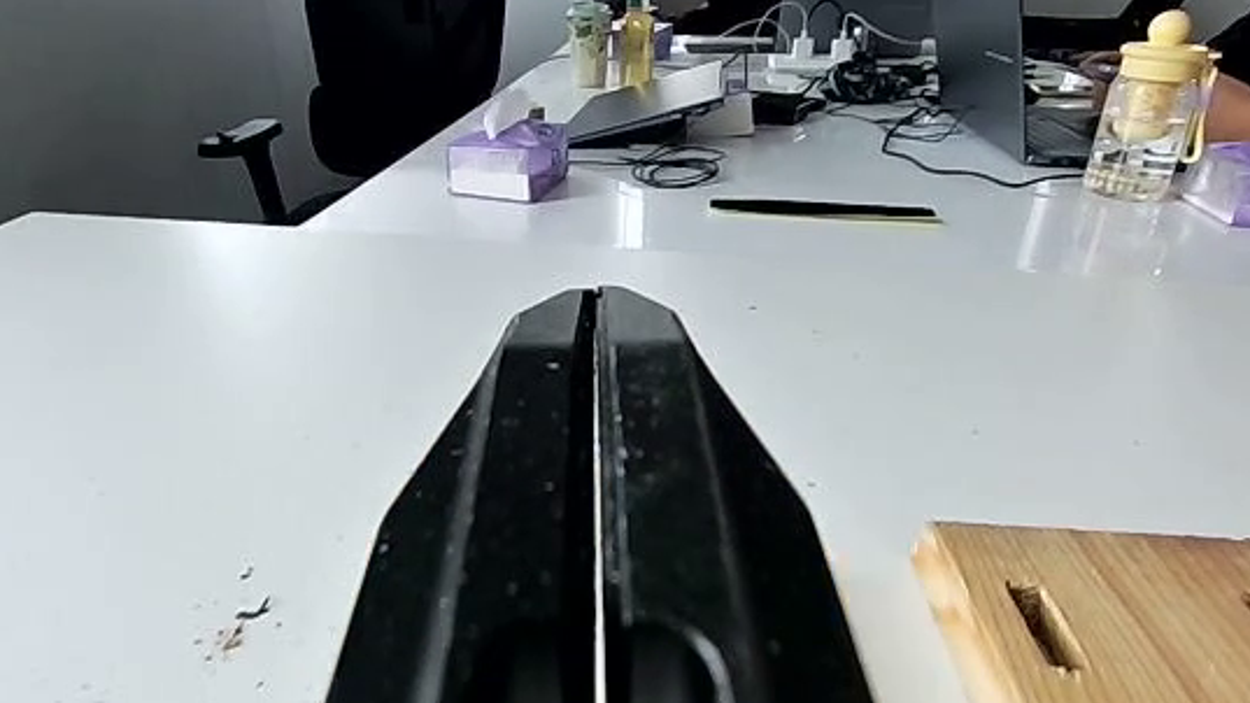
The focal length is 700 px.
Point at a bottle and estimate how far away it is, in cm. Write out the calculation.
Location: (1148, 133)
Edge pixels: (1132, 198), (1186, 15)
Apparent size = √((1186 - 1132)² + (198 - 15)²) = 191 px
True size ≈ 18.1 cm
Distance = focal length × true size / apparent size = 700 × 18.1 / 191 = 66.3 cm
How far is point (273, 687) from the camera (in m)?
0.25
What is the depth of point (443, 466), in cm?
6.5
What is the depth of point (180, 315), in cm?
49.5
